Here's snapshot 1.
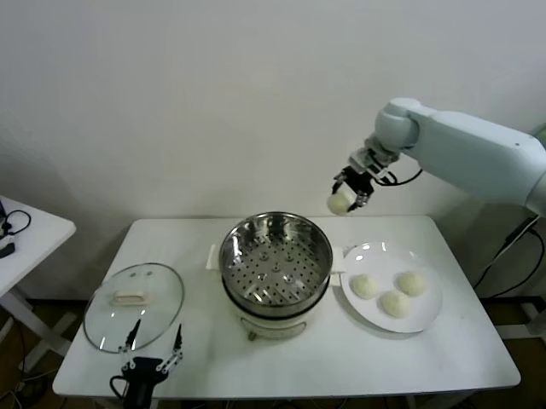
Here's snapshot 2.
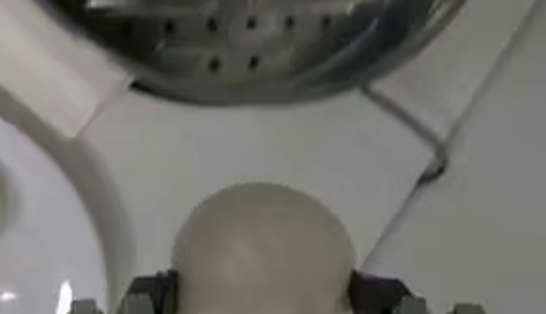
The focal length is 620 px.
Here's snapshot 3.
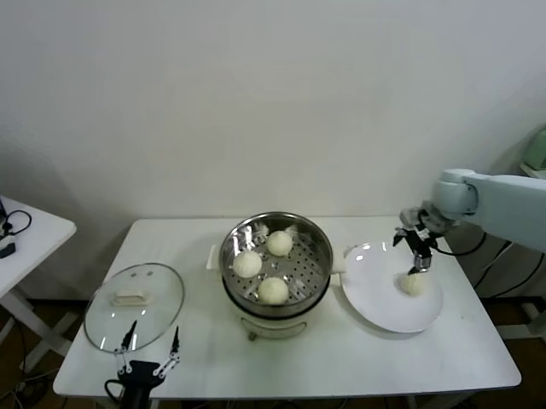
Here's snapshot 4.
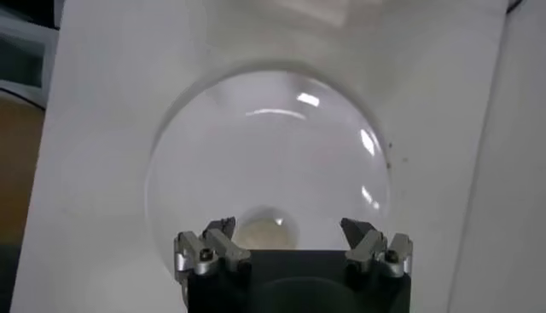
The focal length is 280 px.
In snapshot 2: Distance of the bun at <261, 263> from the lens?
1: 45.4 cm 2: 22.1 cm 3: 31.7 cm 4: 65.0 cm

2: 22.1 cm

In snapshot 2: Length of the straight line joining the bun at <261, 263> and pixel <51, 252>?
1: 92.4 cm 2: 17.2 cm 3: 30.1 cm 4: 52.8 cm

3: 30.1 cm

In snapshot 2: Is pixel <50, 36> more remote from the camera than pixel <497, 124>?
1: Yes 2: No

2: No

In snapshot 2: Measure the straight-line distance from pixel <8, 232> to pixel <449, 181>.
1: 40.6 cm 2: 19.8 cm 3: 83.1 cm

1: 40.6 cm

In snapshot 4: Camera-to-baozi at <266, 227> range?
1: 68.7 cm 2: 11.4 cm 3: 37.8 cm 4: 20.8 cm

3: 37.8 cm

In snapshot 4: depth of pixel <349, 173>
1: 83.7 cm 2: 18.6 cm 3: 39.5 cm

3: 39.5 cm

